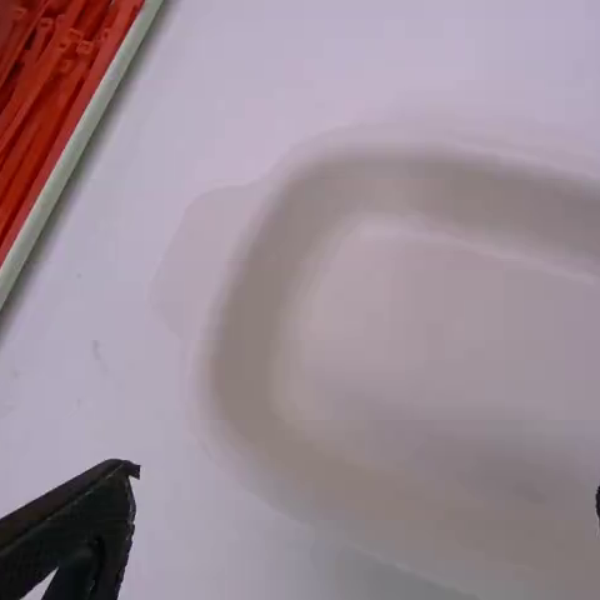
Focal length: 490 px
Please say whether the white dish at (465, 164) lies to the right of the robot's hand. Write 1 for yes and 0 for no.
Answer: 1
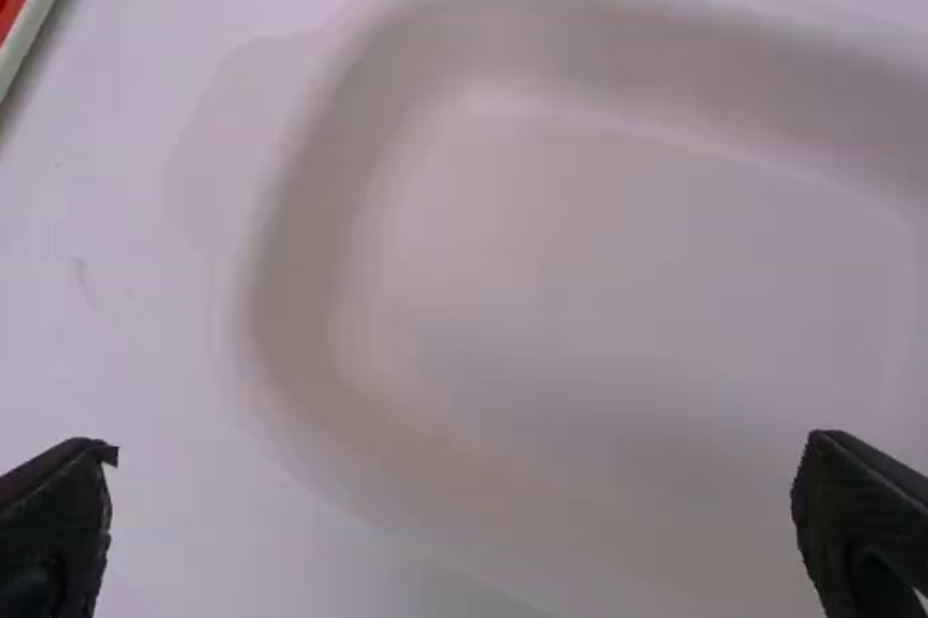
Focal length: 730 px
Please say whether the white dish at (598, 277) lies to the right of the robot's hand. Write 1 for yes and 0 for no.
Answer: 1
